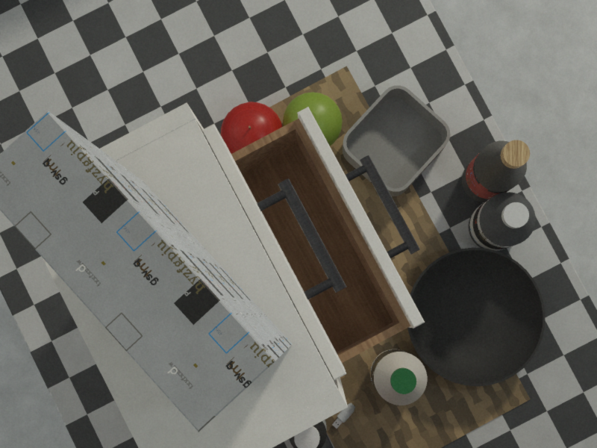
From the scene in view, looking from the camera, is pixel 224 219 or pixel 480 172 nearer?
pixel 224 219

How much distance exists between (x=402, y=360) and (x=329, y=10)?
0.493 meters

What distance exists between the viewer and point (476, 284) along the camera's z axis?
4.426ft

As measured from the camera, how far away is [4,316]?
7.358ft

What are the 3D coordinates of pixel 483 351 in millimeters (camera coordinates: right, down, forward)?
(243, 168, 1341)

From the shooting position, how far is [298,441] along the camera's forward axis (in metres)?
1.202

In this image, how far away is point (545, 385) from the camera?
1342 millimetres

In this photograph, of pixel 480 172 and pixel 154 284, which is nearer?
pixel 154 284

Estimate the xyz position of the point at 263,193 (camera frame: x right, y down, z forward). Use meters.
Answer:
(-0.037, -0.033, 1.091)

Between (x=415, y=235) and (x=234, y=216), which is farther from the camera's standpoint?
(x=415, y=235)

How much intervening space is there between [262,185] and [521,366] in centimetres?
44.1

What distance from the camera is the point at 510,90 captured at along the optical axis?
2259 mm

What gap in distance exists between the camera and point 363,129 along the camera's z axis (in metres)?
1.373

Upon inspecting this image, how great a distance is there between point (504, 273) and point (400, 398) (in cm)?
23.6

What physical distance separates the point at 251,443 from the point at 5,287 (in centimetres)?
66.8

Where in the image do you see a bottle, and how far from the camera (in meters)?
(502, 222), 1.218 meters

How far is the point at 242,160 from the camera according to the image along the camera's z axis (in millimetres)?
1019

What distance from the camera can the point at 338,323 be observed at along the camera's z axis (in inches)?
42.40
